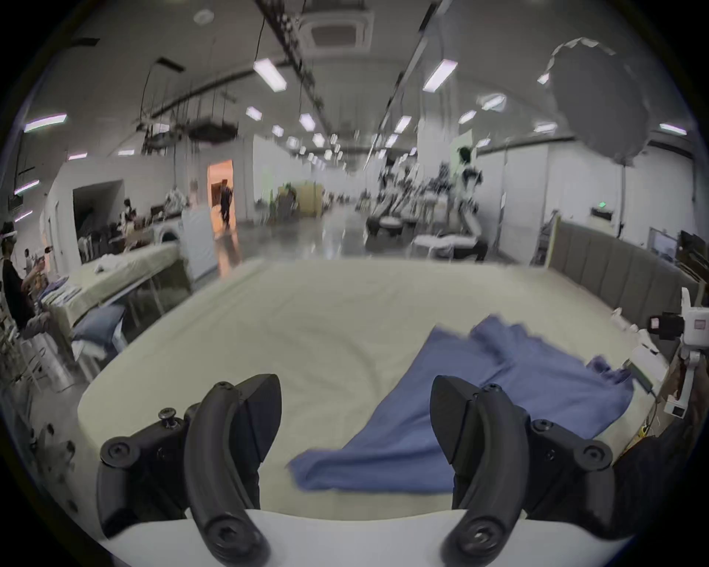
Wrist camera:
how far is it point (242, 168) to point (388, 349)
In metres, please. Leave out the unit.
7.84
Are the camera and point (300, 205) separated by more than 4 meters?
yes
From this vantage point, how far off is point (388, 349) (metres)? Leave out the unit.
0.46
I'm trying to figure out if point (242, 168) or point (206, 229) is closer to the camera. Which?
point (206, 229)
